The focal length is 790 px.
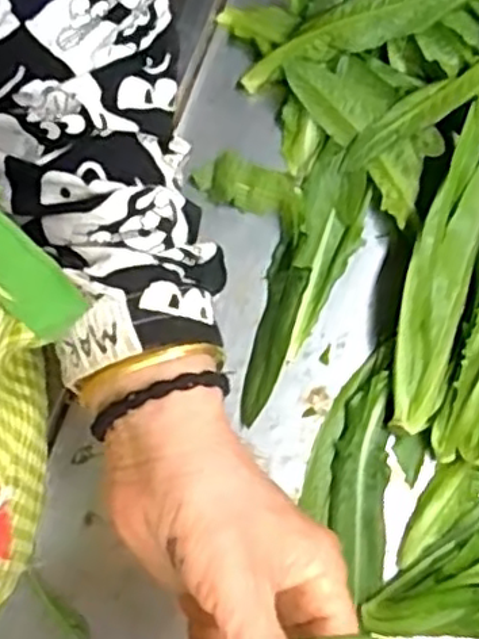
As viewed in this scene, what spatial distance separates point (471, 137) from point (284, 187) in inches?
4.71

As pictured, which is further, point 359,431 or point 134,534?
point 359,431

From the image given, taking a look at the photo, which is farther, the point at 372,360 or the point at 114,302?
the point at 372,360

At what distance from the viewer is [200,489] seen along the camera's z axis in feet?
0.96

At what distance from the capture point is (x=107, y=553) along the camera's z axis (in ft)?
1.51

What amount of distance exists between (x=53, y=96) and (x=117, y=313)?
0.09 m

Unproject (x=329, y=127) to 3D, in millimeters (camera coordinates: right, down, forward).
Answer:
(57, -121, 500)

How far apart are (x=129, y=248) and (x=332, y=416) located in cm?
20.4

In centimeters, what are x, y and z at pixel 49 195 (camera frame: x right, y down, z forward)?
(-7.7, -5.0, 32.8)

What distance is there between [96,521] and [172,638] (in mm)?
81

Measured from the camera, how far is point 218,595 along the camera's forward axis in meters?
0.28

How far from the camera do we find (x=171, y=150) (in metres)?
0.36

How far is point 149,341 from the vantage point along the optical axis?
0.31 metres

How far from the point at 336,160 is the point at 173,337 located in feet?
0.73

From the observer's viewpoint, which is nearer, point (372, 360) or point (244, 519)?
point (244, 519)

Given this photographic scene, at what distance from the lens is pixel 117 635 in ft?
1.47

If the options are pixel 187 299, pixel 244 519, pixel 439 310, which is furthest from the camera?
pixel 439 310

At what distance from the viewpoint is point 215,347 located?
0.33 meters

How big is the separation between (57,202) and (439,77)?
0.28m

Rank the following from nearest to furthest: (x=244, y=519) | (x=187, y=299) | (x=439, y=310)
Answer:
(x=244, y=519), (x=187, y=299), (x=439, y=310)

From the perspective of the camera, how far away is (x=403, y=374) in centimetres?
45.3

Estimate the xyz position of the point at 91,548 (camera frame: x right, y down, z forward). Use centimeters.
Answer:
(-8.7, 13.5, 46.3)

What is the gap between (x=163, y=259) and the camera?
32.2 centimetres
